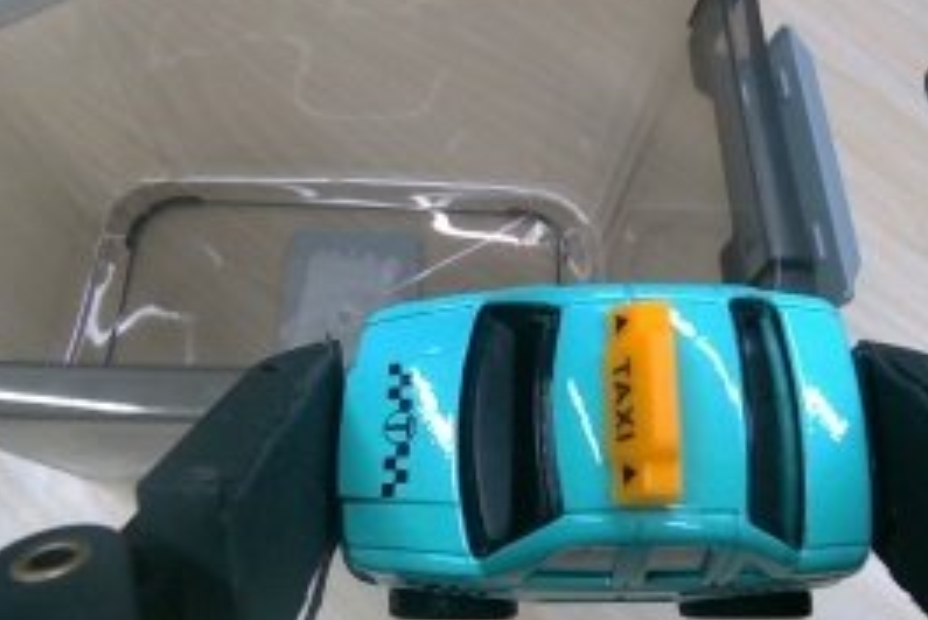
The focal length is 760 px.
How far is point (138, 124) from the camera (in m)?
0.318
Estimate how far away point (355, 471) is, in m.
0.086
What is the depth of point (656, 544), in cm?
7.7
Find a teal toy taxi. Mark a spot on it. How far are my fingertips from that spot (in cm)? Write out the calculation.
Where the fingertips would meet: at (591, 383), depth ≈ 11.2 cm
Teal toy taxi: at (607, 436), depth ≈ 7.9 cm
Ahead = object depth − fingertip depth = 7.9 − 11.2 = -3.3 cm
Right of the fingertips ≈ -0.1 cm
Down from the fingertips ≈ 0.3 cm
Distance = √(ahead² + right² + down²) = √((-3.3)² + (-0.1)² + 0.3²) = 3.3 cm
